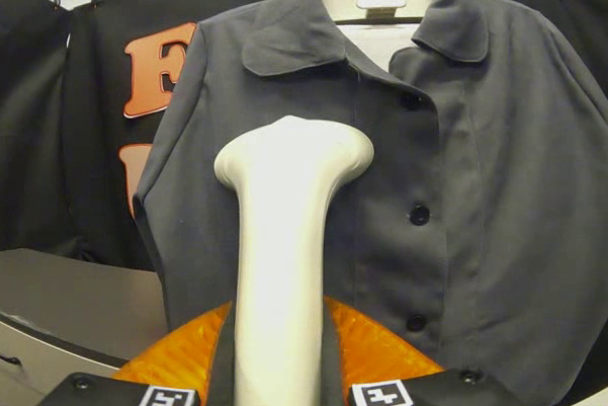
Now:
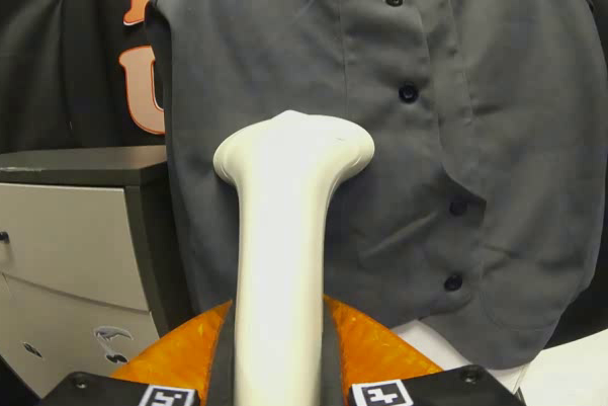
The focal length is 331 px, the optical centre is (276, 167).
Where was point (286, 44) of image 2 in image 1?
hidden
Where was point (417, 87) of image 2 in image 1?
[430, 316]
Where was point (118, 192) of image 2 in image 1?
hidden
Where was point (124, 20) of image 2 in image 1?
[125, 112]
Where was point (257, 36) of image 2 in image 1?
hidden
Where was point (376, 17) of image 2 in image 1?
[399, 238]
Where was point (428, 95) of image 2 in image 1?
[440, 323]
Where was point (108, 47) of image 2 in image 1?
[109, 137]
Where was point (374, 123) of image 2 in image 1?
hidden
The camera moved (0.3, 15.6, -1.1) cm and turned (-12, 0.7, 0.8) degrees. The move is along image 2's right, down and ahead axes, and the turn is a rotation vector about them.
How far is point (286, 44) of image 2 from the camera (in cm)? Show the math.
Match in image 1: hidden, so can't triangulate
Depth by eye ~ 26.6 cm
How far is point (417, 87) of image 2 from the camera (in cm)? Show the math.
Match in image 1: (430, 316)
Lens distortion: too large to triangulate
Depth by eye ~ 24.2 cm
